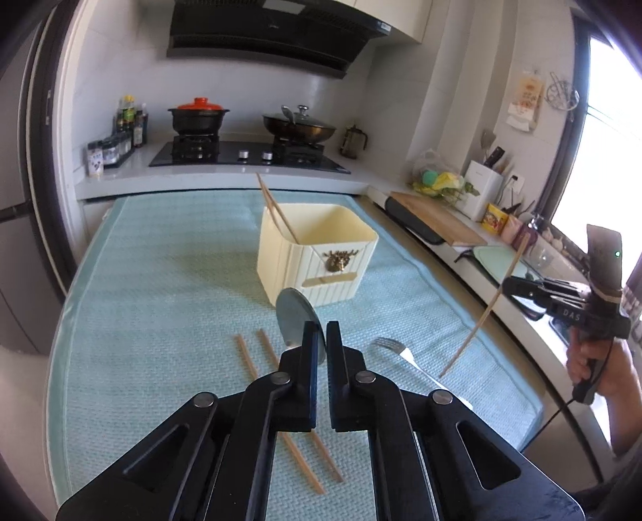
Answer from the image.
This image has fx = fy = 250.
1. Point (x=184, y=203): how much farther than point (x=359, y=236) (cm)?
16 cm.
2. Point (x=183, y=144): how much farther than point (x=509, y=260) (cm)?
11 cm.
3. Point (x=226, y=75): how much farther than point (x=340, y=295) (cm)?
45 cm.
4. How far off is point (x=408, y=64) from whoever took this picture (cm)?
83 cm.
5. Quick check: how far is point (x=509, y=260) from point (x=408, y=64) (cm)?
98 cm.
